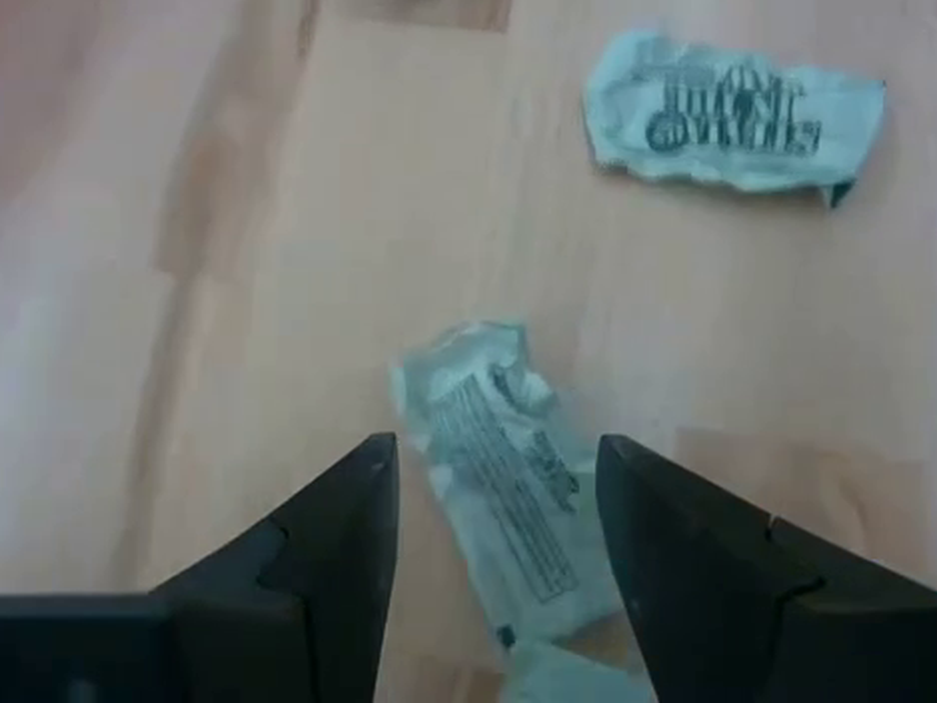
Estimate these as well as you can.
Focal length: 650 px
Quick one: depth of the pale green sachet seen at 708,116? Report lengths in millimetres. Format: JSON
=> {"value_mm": 125}
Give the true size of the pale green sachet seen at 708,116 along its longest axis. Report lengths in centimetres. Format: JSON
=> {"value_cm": 5.5}
